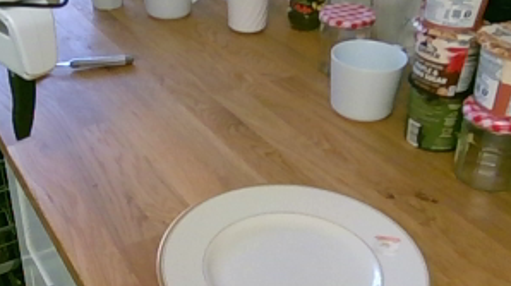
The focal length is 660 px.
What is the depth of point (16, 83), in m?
0.706
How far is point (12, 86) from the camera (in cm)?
71.5
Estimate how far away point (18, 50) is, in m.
0.660
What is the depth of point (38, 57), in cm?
66.3
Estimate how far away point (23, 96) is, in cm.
72.2
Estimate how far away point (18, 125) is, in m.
0.743
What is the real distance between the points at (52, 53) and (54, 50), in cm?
0.4
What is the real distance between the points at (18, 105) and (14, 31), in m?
0.107
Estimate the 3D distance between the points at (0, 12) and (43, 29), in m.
0.043
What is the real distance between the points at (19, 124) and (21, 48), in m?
0.119
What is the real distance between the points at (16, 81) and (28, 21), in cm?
8.4
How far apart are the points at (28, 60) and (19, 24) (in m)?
0.037
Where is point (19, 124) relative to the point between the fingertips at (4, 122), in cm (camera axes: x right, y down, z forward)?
3.0, 0.4, -4.8
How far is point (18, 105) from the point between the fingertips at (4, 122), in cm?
7.5
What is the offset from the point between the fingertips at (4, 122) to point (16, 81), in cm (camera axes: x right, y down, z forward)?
3.6, -3.9, -8.5
